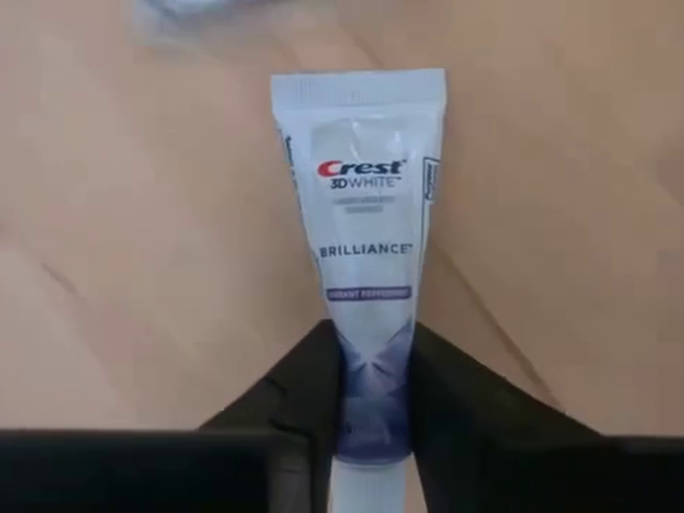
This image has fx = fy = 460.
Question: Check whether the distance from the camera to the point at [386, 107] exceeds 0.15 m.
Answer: No

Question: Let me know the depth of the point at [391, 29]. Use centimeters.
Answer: 10.2 cm

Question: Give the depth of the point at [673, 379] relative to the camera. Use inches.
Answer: 3.8 in

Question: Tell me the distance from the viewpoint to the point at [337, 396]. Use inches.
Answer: 3.2 in

